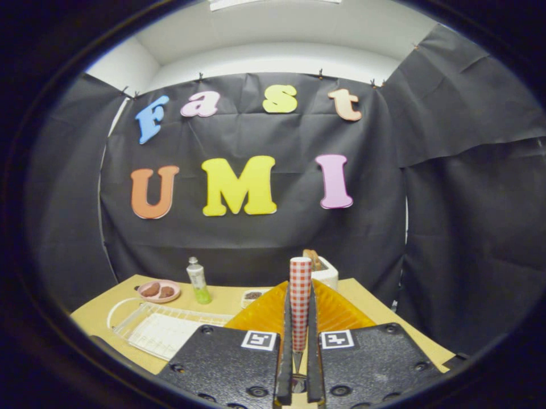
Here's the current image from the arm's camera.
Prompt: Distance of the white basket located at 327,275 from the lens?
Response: From where the picture was taken, the white basket located at 327,275 is about 476 millimetres away.

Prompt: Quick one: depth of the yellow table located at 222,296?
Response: Seen from the camera, the yellow table located at 222,296 lies at a depth of 623 millimetres.

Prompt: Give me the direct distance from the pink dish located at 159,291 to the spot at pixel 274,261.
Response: The vector from the pink dish located at 159,291 to the spot at pixel 274,261 has a length of 567 millimetres.

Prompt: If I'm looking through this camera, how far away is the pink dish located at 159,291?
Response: The distance between the lens and the pink dish located at 159,291 is 582 millimetres.

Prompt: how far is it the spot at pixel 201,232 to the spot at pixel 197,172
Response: As the crow flies, the spot at pixel 201,232 to the spot at pixel 197,172 is 319 millimetres.

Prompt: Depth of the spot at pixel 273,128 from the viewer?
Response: The image puts the spot at pixel 273,128 at a depth of 860 millimetres.

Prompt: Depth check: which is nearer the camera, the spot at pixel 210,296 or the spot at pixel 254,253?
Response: Between the spot at pixel 210,296 and the spot at pixel 254,253, the one more in the foreground is the spot at pixel 210,296.

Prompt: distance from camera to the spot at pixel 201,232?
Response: Measured from the camera, the spot at pixel 201,232 is 800 millimetres away.

